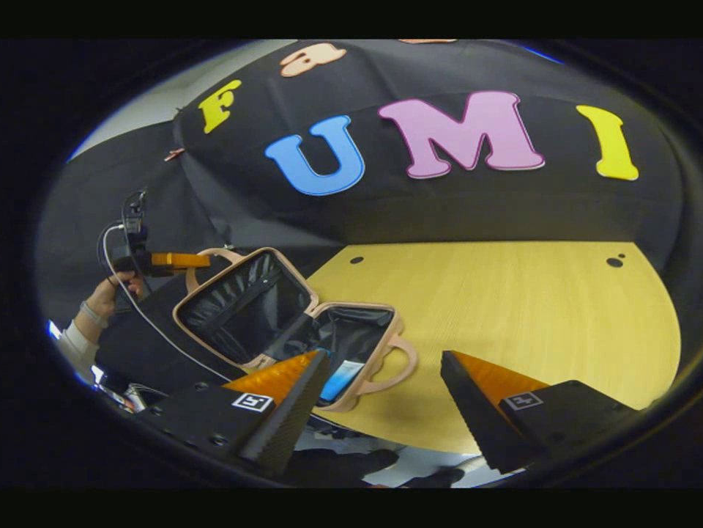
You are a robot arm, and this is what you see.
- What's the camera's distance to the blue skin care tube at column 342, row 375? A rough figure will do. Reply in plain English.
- Close to 0.38 meters.
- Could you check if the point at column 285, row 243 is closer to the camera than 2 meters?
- Yes.
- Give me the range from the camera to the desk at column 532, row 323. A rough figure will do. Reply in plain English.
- Roughly 0.33 meters from the viewpoint.
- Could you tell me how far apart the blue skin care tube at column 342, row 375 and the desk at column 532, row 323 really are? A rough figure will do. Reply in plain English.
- My estimate is 0.42 meters.
